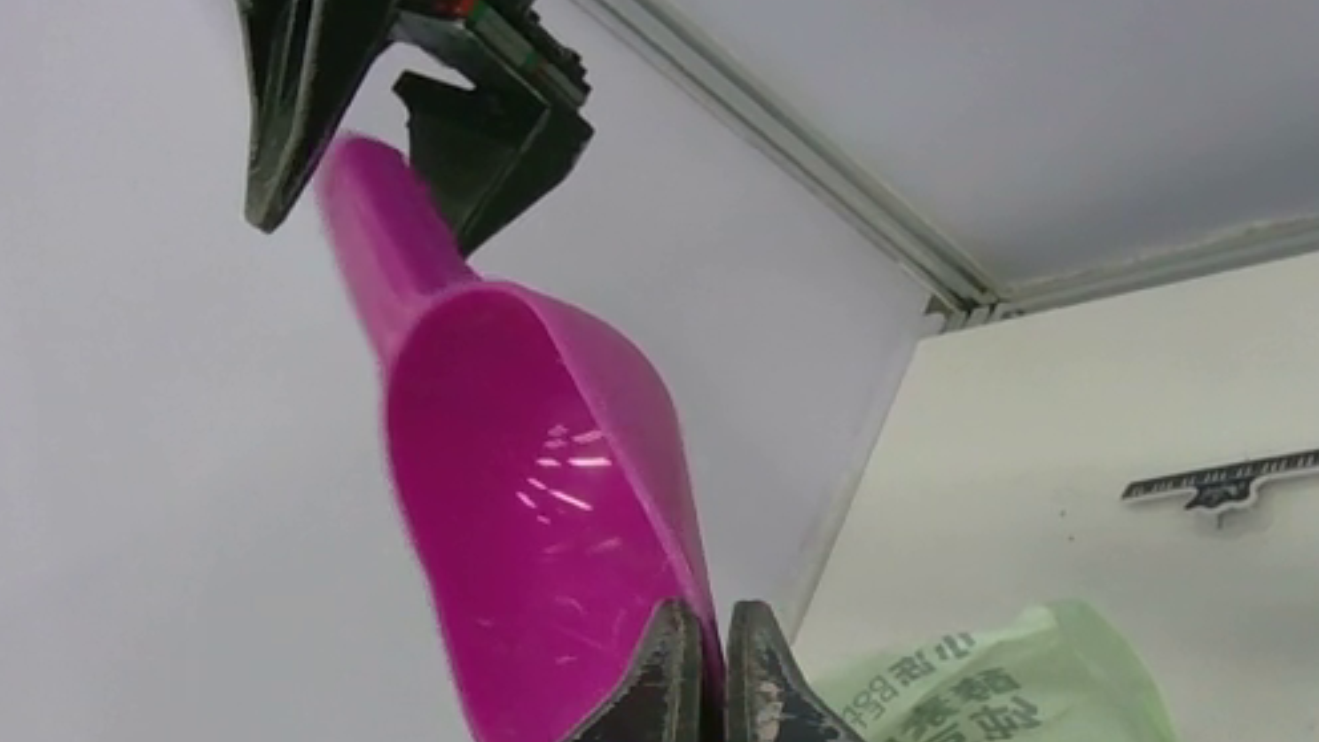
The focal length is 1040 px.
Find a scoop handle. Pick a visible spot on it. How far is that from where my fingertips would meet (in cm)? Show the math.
Where the fingertips would meet: at (717, 622), depth ≈ 14.9 cm
Scoop handle: at (389, 238), depth ≈ 23.5 cm
Ahead = object depth - fingertip depth = 23.5 - 14.9 = 8.6 cm
Right of the fingertips ≈ -7.6 cm
Down from the fingertips ≈ -7.6 cm
Total distance = sqrt(ahead^2 + right^2 + down^2) = sqrt(8.6^2 + (-7.6)^2 + (-7.6)^2) = 13.8 cm
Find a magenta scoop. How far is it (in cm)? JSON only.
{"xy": [533, 421], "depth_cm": 20.8}
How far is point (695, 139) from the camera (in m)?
0.844
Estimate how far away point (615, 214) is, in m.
0.808
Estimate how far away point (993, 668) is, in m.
0.397
